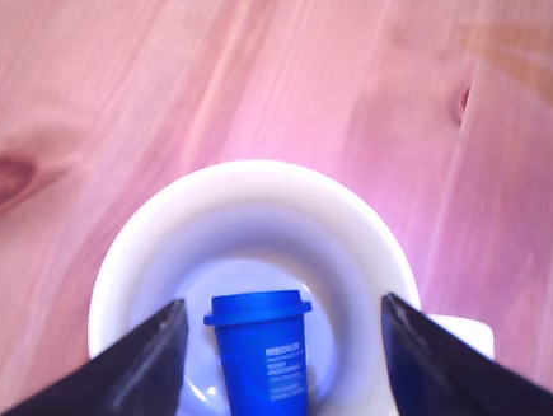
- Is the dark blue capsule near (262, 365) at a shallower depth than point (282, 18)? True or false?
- True
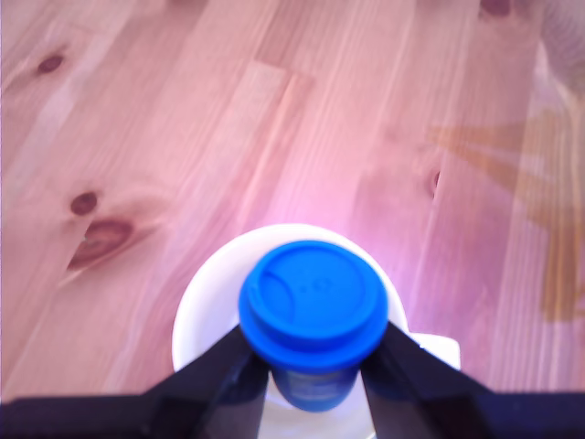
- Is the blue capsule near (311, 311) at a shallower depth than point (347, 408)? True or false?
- True
